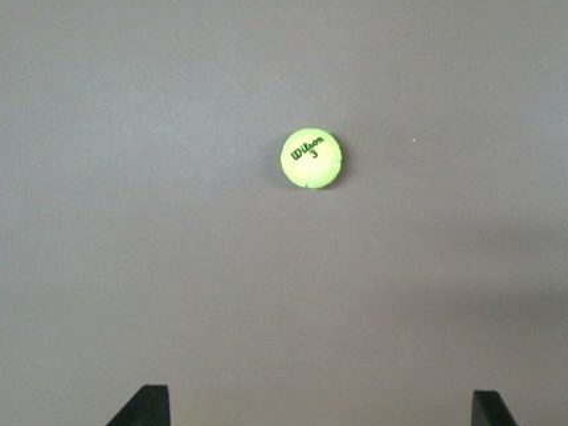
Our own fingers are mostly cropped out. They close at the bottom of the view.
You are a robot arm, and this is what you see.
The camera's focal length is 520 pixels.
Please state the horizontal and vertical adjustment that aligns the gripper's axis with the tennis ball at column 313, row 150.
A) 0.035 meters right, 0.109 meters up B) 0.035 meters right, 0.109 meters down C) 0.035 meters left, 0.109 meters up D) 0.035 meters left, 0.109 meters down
C
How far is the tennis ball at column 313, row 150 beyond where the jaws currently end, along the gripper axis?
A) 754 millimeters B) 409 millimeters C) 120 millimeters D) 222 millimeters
B
